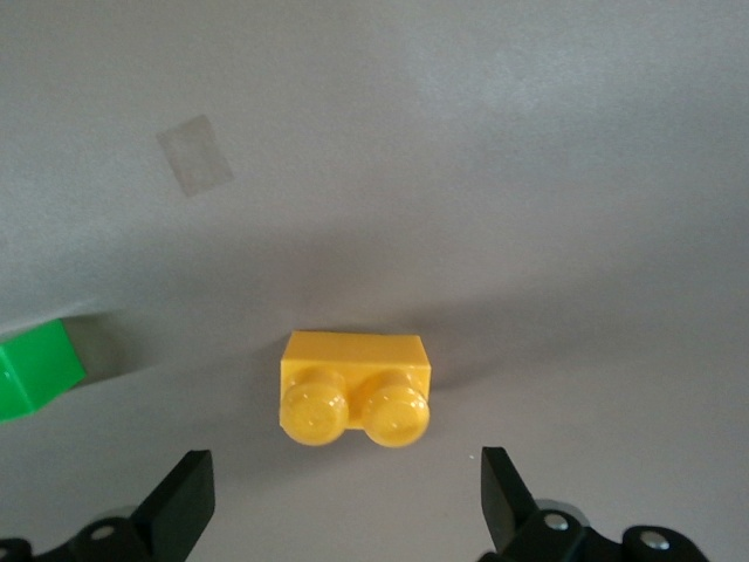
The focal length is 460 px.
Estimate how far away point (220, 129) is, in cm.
19.6
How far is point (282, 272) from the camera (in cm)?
21.2
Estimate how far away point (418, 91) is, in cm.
19.7
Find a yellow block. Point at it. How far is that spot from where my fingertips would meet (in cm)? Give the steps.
Where the fingertips would meet: at (349, 457), depth ≈ 16.4 cm
Yellow block: at (344, 381), depth ≈ 18.8 cm
Forward = object depth − fingertip depth = 18.8 − 16.4 = 2.4 cm
Right of the fingertips ≈ -0.4 cm
Down from the fingertips ≈ -2.3 cm
Straight-line distance = √(forward² + right² + down²) = √(2.4² + (-0.4)² + (-2.3)²) = 3.3 cm
